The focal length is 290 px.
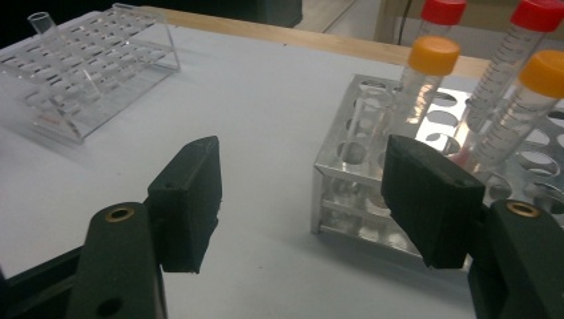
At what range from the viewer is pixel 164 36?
45.9 cm

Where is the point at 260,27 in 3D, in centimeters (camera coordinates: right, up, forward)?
(-3.9, 23.7, 51.8)

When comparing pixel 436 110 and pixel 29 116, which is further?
pixel 29 116

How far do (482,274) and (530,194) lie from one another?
99mm

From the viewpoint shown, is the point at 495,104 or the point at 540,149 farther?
the point at 495,104

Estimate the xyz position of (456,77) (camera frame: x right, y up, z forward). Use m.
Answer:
(0.210, 0.098, 0.344)

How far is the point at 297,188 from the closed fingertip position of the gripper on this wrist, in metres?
0.127

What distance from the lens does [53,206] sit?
233 mm

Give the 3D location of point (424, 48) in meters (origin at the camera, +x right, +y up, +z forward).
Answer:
(0.065, 0.050, 0.130)

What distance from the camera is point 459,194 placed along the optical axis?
0.071 meters

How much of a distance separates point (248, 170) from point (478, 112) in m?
0.174

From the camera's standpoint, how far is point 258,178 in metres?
0.247

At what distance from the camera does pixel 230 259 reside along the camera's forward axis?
198mm

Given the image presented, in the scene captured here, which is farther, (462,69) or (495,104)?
(462,69)

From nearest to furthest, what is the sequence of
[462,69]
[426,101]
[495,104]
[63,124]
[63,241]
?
[426,101]
[495,104]
[63,241]
[63,124]
[462,69]

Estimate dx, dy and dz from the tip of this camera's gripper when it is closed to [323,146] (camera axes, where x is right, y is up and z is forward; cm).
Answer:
(1.5, 1.4, 5.4)

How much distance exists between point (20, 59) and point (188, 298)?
26.9cm

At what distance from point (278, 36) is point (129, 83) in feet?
0.840

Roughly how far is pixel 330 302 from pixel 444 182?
133mm

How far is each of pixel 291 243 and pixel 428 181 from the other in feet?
0.463

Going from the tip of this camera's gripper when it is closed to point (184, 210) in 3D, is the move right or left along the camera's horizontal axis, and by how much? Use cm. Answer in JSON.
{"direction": "left", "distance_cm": 3.3}

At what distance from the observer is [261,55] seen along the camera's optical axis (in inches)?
15.76

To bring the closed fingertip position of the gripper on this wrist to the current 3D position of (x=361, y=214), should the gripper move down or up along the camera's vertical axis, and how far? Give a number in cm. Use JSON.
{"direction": "down", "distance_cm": 2.7}

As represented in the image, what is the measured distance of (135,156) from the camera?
0.272 meters

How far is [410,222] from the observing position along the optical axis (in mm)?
88

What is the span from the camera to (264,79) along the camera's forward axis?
0.357m

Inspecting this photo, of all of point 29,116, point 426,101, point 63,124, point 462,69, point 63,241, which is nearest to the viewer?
point 426,101
